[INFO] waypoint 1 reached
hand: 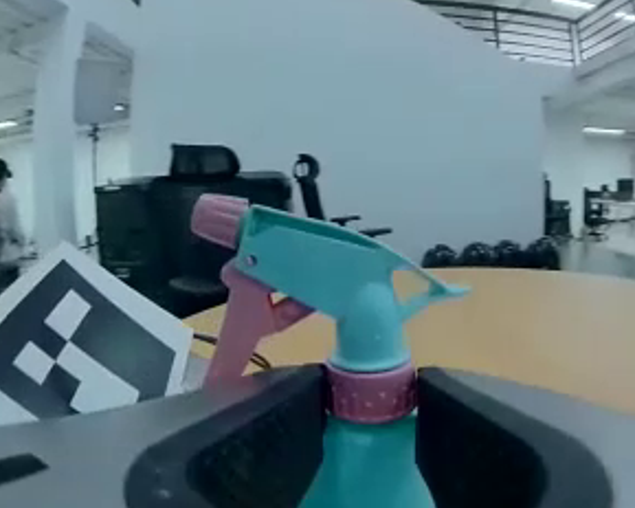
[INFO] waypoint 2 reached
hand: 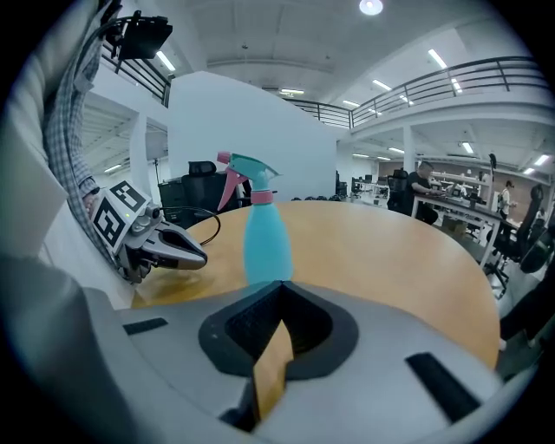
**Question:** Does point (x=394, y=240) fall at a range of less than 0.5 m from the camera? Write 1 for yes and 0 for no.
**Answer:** 1

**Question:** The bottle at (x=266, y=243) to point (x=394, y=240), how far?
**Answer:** It comes to 0.36 m.

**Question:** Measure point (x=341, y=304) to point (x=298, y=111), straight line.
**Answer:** Best guess: 3.46 m.

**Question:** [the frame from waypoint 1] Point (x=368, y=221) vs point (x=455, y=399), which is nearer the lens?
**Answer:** Point (x=455, y=399) sits closer.

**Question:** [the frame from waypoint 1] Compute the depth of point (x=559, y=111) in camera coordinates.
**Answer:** The camera is 3.67 m from point (x=559, y=111).

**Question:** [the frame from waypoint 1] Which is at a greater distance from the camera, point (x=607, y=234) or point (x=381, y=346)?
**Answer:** The farther one is point (x=607, y=234).

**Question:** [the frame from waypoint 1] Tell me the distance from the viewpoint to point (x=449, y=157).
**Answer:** Maybe 2.56 m.

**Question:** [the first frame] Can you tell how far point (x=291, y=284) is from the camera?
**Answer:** Roughly 0.11 m.

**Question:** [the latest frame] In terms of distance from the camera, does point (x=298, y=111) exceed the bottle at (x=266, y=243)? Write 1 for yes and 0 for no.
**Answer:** 1

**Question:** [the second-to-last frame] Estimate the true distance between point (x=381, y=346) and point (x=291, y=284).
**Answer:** About 0.04 m.

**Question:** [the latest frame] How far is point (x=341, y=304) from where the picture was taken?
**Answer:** Estimated at 0.07 m.

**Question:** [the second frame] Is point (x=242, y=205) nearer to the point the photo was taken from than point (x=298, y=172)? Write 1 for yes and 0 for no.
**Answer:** 1

